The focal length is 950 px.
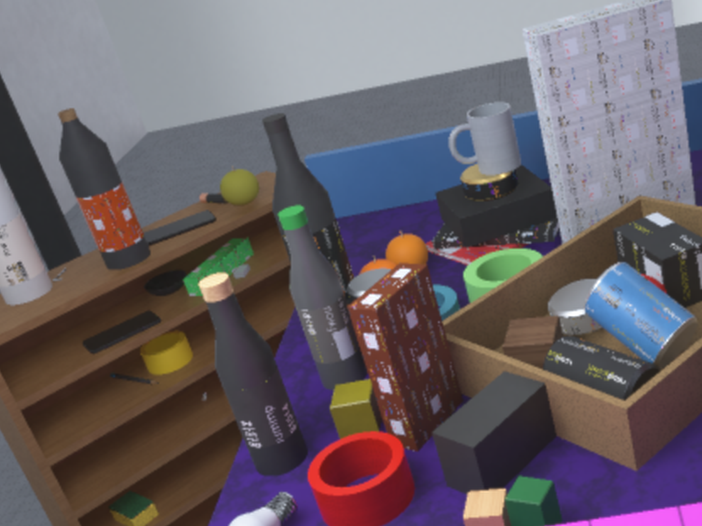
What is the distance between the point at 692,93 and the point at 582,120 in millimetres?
399

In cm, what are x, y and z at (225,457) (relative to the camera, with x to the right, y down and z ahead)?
(-27.8, 44.1, 221.7)

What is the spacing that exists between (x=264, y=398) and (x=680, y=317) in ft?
1.483

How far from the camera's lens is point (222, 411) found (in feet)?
7.020

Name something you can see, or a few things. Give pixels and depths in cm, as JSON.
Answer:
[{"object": "can", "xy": [488, 185], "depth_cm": 140.0}, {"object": "bottle", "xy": [252, 384], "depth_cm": 101.7}]

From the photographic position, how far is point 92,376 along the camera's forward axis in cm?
213.7

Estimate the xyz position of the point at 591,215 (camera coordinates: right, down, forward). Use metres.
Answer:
(0.332, -0.066, 1.289)

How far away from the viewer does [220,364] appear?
40.05 inches

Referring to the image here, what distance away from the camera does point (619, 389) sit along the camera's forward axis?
0.927 metres

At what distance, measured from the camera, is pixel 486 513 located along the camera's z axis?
2.799 feet

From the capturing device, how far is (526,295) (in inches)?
46.34

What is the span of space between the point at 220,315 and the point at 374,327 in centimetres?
15.8

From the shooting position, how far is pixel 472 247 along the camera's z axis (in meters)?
1.433

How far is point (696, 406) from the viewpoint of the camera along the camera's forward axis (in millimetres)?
934
